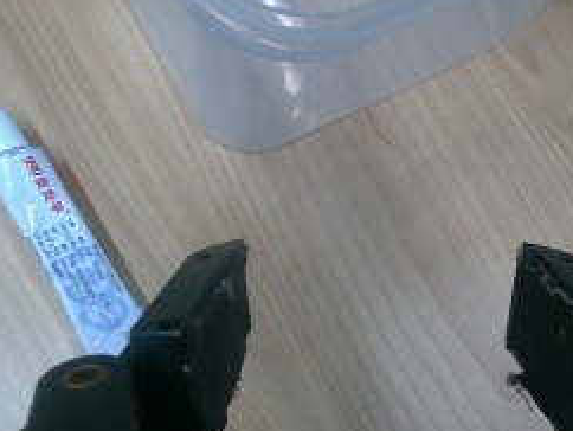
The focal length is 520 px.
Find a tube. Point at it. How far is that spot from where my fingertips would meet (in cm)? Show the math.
Where the fingertips would meet: pixel (368, 297), depth ≈ 11.2 cm
Tube: pixel (58, 247), depth ≈ 18.0 cm
Ahead = object depth - fingertip depth = 18.0 - 11.2 = 6.8 cm
Right of the fingertips ≈ -10.4 cm
Down from the fingertips ≈ -1.2 cm
Straight-line distance = √(ahead² + right² + down²) = √(6.8² + (-10.4)² + (-1.2)²) = 12.5 cm
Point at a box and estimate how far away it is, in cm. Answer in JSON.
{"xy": [301, 55], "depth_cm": 13.0}
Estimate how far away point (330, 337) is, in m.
0.217
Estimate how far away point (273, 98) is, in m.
0.223
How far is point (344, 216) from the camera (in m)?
0.226
